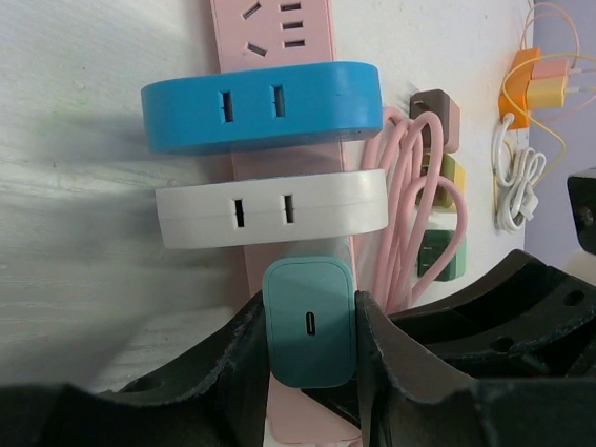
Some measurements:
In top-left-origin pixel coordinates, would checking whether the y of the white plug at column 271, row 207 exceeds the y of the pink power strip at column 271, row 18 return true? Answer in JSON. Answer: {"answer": "yes"}
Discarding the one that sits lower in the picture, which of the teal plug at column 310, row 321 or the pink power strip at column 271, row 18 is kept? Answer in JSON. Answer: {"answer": "the pink power strip"}
